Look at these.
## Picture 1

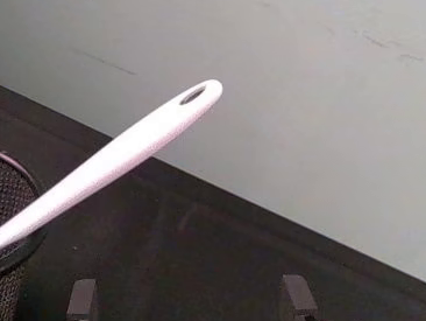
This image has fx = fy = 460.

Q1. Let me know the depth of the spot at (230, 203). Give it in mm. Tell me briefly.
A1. Roughly 426 millimetres.

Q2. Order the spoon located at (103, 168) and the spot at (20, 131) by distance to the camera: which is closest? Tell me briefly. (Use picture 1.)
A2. The spoon located at (103, 168), I think.

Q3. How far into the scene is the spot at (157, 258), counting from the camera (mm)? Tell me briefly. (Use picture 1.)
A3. 339 millimetres.

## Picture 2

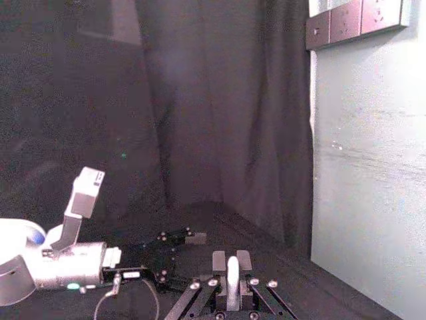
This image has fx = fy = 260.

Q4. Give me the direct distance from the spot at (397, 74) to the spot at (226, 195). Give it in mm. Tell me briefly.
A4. They're about 586 millimetres apart.

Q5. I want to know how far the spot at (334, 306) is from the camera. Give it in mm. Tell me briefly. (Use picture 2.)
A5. 423 millimetres.

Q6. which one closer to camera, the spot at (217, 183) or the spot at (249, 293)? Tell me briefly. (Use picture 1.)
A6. The spot at (249, 293) is nearer.

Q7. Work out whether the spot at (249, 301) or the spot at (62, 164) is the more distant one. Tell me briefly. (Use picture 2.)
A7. The spot at (62, 164) is the farther one.

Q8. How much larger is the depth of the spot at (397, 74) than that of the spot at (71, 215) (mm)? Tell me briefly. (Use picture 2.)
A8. It's 323 millimetres deeper.

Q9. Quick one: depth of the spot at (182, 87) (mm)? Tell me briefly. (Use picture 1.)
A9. 738 millimetres or so.

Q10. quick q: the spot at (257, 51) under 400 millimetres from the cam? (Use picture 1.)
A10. no

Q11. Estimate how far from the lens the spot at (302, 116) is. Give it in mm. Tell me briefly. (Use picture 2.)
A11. Approximately 827 millimetres.

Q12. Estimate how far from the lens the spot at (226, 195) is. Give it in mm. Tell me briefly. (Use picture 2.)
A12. The camera is 912 millimetres from the spot at (226, 195).

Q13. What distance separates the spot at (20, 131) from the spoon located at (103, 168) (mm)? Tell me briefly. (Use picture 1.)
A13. My estimate is 263 millimetres.

